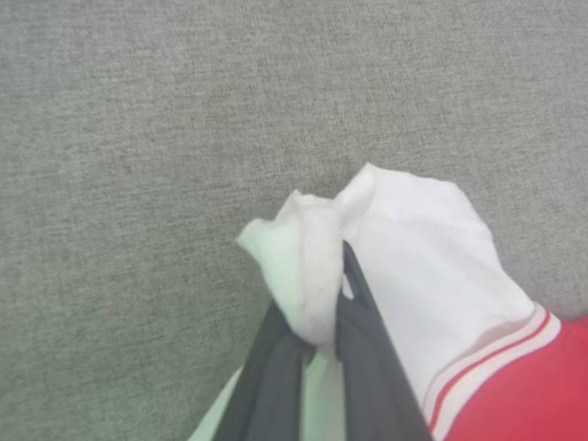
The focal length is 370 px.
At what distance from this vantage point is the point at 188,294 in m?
0.14

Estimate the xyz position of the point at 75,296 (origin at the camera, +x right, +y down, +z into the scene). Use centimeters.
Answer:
(-7.3, 2.6, 13.3)

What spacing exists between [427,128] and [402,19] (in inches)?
2.17

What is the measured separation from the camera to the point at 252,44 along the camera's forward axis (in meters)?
0.15

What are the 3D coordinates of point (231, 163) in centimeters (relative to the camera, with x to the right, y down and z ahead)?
(-2.3, -2.2, 14.5)

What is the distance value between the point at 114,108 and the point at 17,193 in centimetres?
4.3

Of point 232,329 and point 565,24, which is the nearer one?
point 232,329

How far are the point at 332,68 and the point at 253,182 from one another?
0.06 m

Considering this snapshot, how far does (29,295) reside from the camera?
0.430 ft

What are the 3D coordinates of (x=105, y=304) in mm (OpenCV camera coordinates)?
(-64, 28, 133)

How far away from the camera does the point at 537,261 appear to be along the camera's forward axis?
0.513 feet

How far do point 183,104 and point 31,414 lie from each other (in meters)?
0.12

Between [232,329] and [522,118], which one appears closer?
[232,329]

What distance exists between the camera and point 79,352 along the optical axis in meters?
0.13

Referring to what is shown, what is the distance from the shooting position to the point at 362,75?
6.24 inches

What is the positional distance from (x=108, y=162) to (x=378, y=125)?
0.10 meters

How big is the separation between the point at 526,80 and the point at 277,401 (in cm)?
18.9

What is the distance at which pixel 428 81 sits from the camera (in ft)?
0.53

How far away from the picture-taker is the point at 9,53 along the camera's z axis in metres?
0.14

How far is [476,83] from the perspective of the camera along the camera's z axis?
16.5cm

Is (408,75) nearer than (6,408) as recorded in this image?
No
